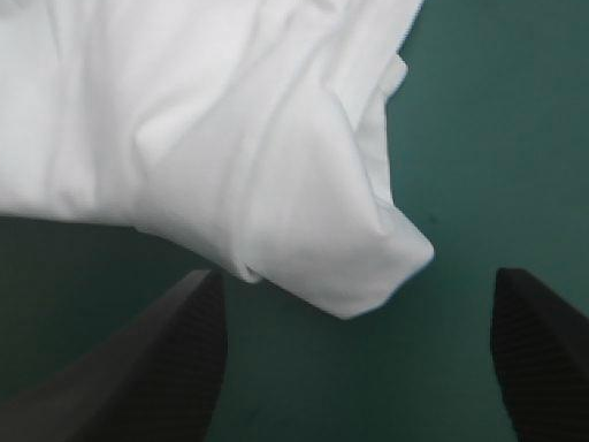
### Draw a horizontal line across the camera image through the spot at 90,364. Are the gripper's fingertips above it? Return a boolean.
True.

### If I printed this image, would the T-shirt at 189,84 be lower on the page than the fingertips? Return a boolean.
False.

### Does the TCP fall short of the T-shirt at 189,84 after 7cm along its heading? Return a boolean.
True

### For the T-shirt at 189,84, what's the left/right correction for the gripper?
My estimate is 7cm to the left.

